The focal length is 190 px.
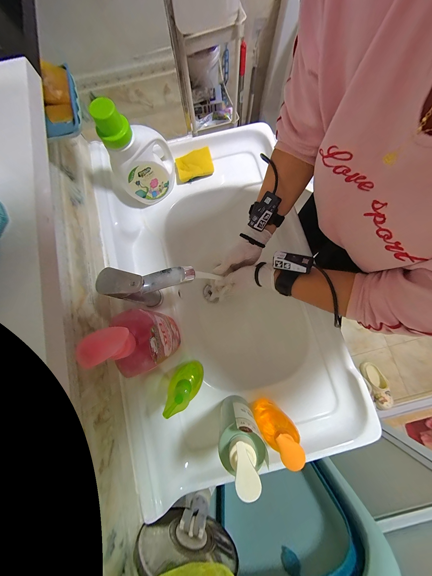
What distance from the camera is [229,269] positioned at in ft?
1.56

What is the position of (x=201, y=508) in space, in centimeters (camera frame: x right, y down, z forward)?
(-2.6, 39.3, 33.6)

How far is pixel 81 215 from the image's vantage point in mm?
382

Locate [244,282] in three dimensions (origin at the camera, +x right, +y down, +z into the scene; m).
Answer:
(0.068, -0.013, 0.456)

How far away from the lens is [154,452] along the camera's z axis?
36.9 centimetres

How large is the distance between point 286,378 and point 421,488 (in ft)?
2.16

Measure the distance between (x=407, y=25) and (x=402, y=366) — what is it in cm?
154.8

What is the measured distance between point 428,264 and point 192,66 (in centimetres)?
103.9

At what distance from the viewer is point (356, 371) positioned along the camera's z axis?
0.41 metres

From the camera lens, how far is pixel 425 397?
1.06m

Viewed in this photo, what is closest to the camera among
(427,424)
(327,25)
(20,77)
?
(20,77)

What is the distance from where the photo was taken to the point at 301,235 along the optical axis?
0.51 metres

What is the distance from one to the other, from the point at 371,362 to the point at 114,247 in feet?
4.67

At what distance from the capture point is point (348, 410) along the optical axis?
40.0cm

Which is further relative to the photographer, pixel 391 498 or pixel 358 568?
pixel 391 498

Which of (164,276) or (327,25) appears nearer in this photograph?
(327,25)

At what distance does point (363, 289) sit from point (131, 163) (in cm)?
49.4

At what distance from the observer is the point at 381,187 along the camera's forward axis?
0.22 metres

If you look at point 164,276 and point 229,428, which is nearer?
point 229,428

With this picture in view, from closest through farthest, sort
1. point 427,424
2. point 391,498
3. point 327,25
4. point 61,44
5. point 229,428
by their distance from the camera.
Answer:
point 327,25
point 229,428
point 61,44
point 391,498
point 427,424

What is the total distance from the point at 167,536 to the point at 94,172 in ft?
2.39

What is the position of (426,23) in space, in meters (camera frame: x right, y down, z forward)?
(0.143, -0.181, 0.129)

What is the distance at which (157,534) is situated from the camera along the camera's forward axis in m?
0.32
